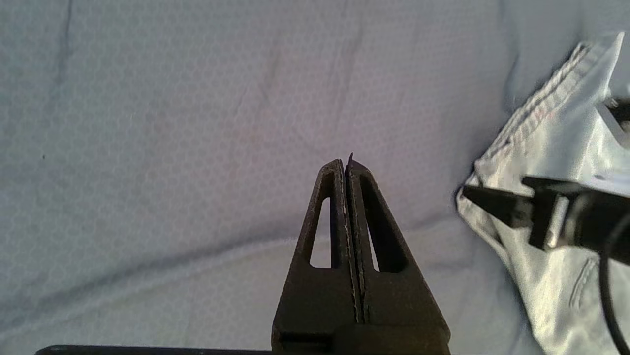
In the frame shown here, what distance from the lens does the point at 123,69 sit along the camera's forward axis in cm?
20.7

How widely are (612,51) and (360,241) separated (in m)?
0.451

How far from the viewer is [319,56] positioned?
26.9cm

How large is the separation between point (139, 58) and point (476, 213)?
32.4 cm

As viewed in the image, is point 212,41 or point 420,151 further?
point 420,151

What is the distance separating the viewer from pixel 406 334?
63 mm

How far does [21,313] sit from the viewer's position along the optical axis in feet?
0.633

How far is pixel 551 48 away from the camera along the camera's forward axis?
34.8 centimetres

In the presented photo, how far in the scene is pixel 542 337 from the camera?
1.246 ft

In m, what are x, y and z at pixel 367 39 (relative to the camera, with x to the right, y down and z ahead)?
(0.045, -0.124, 0.278)

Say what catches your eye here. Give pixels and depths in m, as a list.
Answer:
- garment (556,148): 0.348 m

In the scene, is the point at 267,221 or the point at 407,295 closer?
the point at 407,295

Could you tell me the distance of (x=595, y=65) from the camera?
35.6cm

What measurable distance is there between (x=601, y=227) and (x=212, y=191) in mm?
295

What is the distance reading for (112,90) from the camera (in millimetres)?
205

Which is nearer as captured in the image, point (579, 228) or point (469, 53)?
point (579, 228)

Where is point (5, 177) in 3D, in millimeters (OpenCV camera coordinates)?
(-178, -3, 182)

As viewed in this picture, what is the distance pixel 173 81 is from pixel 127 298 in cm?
15.3
